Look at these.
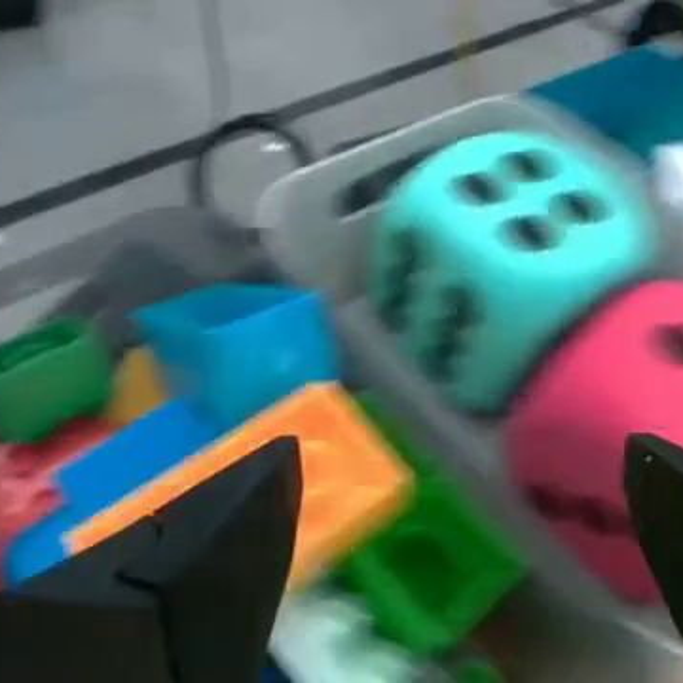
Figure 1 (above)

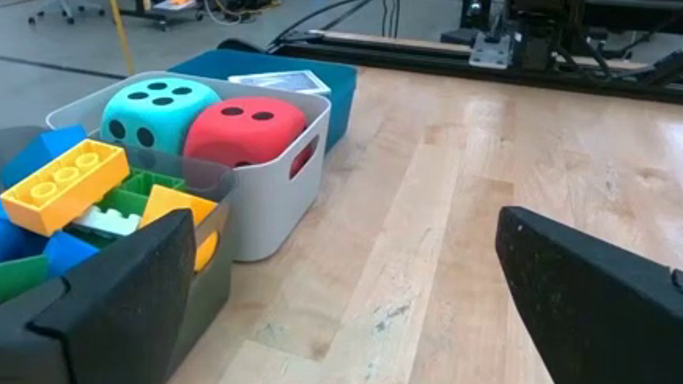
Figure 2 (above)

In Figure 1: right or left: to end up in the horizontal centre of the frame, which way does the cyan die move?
left
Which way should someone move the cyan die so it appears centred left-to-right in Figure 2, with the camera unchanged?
right
